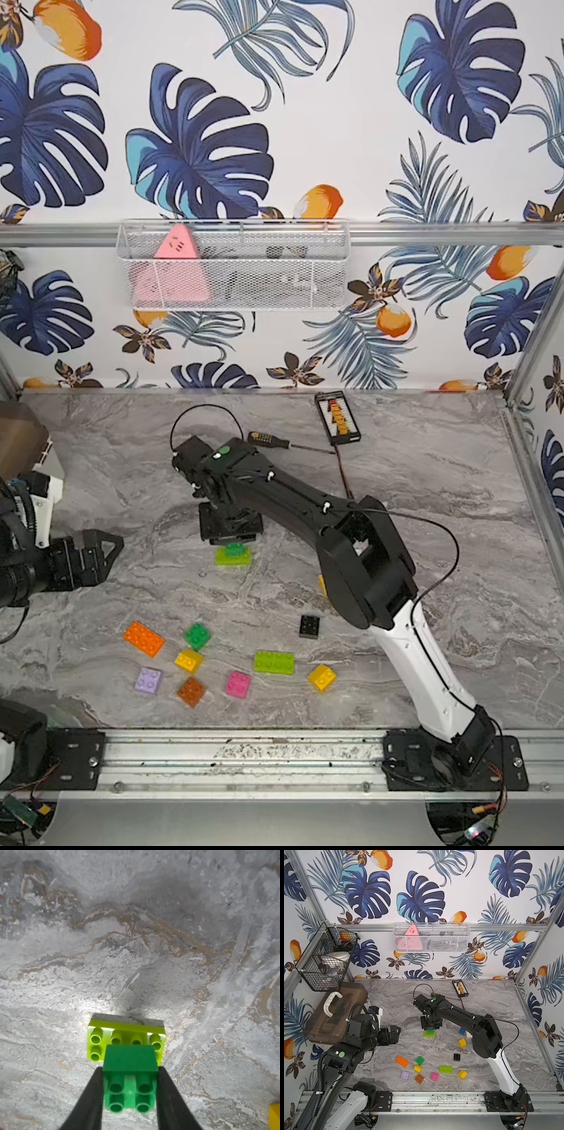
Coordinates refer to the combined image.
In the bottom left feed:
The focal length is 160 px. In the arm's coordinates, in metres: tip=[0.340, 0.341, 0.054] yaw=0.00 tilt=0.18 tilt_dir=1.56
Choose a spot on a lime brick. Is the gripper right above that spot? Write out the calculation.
Lime brick: pixel (123, 1030)
Going straight down, the gripper lands at: (132, 1076)
Error right in the image ≈ -0.008 m
Error up in the image ≈ 0.010 m
Image right, in the arm's axes = (cos(yaw), sin(yaw)) = (cos(0.00), sin(0.00)) = (1.000, 0.000)
Image up, in the arm's axes = (-sin(yaw), cos(yaw)) = (0.000, 1.000)
Move = error right · image right + error up · image up = -0.008 · (1.000, 0.000) + 0.010 · (0.000, 1.000) = (-0.008, 0.010) m
New position = tip + move = (0.340, 0.341) + (-0.008, 0.010) = (0.332, 0.351) m
Distance to move = √((-0.008)² + 0.010²) = 0.013 m
Lined up (within 0.02 m)? 0.013 < 0.02, so yes
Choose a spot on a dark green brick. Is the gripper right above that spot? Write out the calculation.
Dark green brick: pixel (130, 1058)
Going straight down, the gripper lands at: (132, 1076)
Error right in the image ≈ -0.002 m
Error up in the image ≈ 0.013 m
Image right, in the arm's axes = (cos(yaw), sin(yaw)) = (cos(0.00), sin(0.00)) = (1.000, 0.000)
Image up, in the arm's axes = (-sin(yaw), cos(yaw)) = (0.000, 1.000)
Move = error right · image right + error up · image up = -0.002 · (1.000, 0.000) + 0.013 · (0.000, 1.000) = (-0.002, 0.013) m
New position = tip + move = (0.340, 0.341) + (-0.002, 0.013) = (0.338, 0.354) m
Distance to move = √((-0.002)² + 0.013²) = 0.013 m
Lined up (within 0.02 m)? 0.013 < 0.02, so yes
